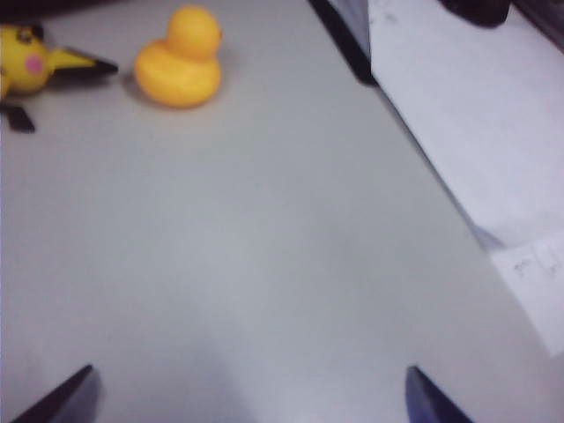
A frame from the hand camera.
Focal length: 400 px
**I want to know how far the spot at pixel (262, 261) is from the camera. In centimeters, please. Round it. Spell it out.**
Nineteen centimetres.

**farther from camera: the spot at pixel (171, 408) or the yellow rubber duck at (178, 60)?**
The yellow rubber duck at (178, 60).

**Which sits further from the lens, the spot at pixel (68, 80) or the spot at pixel (61, 225)?**
The spot at pixel (68, 80).

**The spot at pixel (21, 363) is how far from the camera? In centimeters, please. Round it. Spell it out.**
Fifteen centimetres.

**For this image, determine the depth of the spot at pixel (437, 242). In centimeters, please. Round it. Spell it out.**
Twenty-two centimetres.

**what is distance of the spot at pixel (320, 77) to the camera
In centimeters, please. Round it. Spell it out.**
Twenty-seven centimetres.

